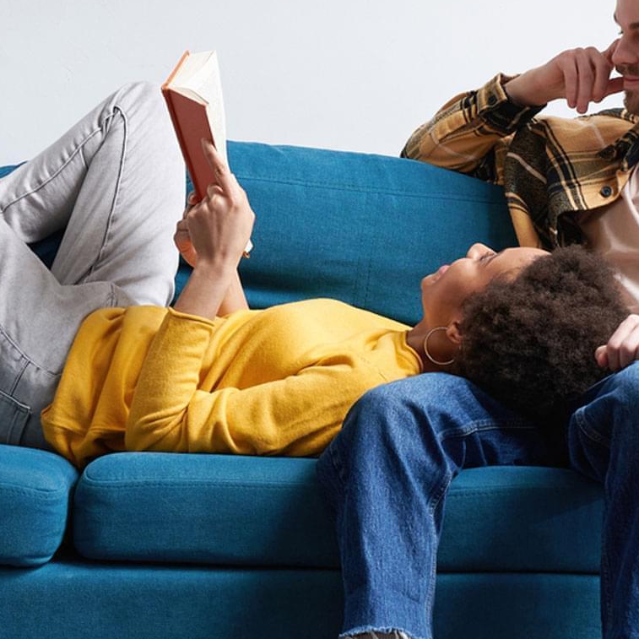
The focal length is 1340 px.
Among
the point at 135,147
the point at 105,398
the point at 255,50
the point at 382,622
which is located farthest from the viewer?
the point at 255,50

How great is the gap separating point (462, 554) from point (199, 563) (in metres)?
0.32

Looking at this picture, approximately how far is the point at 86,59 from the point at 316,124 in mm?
479

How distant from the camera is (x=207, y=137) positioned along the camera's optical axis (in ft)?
5.38

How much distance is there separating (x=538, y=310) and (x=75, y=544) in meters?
0.64

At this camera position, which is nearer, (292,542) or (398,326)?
(292,542)

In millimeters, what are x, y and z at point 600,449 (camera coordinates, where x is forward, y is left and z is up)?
(1590, -332, -153)

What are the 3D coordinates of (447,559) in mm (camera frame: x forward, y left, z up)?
(1651, -156, -290)

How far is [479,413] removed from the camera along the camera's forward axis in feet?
5.45

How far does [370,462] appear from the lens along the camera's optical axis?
1540mm

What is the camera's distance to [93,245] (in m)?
2.08

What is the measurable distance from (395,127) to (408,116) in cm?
3

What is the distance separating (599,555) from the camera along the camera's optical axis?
165cm

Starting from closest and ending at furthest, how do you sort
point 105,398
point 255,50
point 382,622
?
point 382,622 → point 105,398 → point 255,50

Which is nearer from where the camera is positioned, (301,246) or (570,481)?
(570,481)

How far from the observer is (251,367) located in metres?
1.78

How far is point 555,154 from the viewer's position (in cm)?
216

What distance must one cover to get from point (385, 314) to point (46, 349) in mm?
595

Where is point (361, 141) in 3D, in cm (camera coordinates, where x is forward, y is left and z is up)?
(268, -9, 36)

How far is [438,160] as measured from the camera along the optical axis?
7.52ft

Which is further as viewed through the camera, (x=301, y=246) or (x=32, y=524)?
(x=301, y=246)

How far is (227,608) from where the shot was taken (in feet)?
5.45

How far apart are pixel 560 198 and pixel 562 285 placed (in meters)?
0.46
